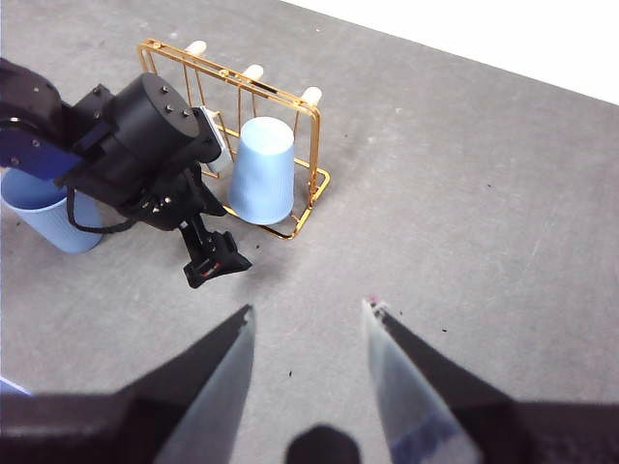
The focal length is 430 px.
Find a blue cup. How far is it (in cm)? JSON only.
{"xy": [261, 192], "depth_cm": 48.1}
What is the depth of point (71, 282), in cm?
50.6
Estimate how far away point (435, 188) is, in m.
0.62
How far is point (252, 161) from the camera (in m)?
0.45
